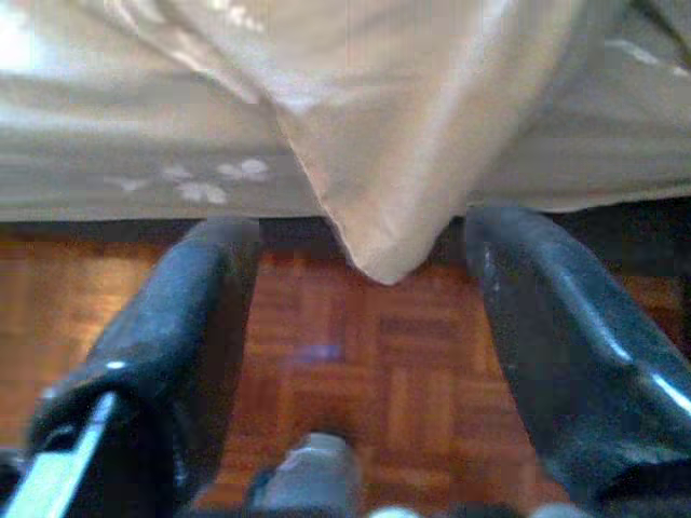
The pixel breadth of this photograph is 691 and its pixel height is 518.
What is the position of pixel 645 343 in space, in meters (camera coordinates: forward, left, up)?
(0.058, -0.040, -0.013)

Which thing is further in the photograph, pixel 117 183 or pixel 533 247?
pixel 117 183

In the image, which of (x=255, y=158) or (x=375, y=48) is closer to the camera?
(x=375, y=48)

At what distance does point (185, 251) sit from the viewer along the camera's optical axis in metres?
0.071

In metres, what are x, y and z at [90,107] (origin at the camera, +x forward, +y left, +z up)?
(0.301, 0.181, 0.101)

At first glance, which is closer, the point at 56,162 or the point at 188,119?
the point at 188,119

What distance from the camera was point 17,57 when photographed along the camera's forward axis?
0.285 meters

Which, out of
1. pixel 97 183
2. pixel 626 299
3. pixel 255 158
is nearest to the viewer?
pixel 626 299

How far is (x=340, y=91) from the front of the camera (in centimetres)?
22.2

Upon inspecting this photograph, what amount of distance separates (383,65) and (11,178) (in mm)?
345

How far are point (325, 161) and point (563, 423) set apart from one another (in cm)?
21.2

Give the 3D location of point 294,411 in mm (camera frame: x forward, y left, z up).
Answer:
(705, 87, -263)

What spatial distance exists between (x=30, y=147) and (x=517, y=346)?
0.379m

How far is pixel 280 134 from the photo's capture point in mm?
276

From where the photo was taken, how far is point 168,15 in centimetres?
23.8

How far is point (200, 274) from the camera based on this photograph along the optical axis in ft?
0.218

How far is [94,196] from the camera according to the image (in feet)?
1.367

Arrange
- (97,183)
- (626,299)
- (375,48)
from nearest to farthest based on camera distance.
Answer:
(626,299)
(375,48)
(97,183)

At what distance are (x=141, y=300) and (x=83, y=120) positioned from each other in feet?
1.012

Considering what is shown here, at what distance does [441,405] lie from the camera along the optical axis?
0.706 meters

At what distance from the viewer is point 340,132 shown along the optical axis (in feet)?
0.780

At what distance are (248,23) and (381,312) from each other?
54.8cm
